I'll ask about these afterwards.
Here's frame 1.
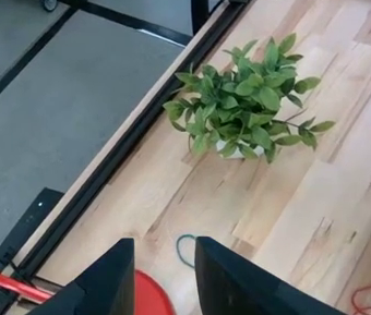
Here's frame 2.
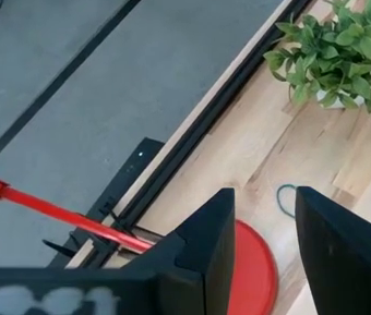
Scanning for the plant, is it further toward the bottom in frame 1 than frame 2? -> Yes.
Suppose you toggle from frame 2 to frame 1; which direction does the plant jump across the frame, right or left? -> Left.
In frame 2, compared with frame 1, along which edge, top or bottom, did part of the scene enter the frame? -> Bottom.
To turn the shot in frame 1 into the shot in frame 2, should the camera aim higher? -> No.
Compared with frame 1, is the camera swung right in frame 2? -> No.
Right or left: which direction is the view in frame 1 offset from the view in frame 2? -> Right.
